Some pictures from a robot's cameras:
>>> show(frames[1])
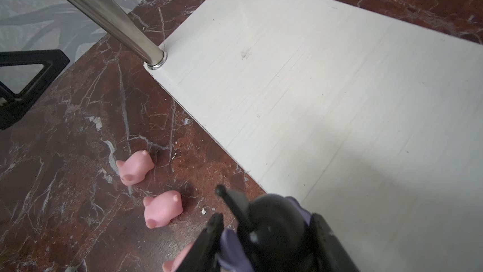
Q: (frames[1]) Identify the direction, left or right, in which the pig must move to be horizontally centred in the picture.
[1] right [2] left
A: [1] right
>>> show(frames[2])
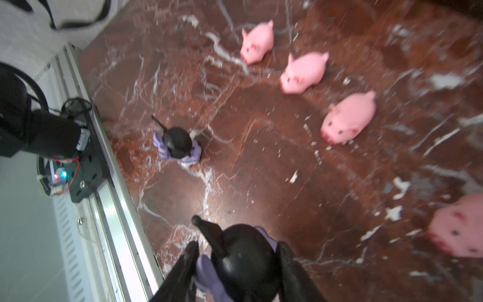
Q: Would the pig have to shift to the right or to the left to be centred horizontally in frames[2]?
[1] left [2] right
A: [1] left
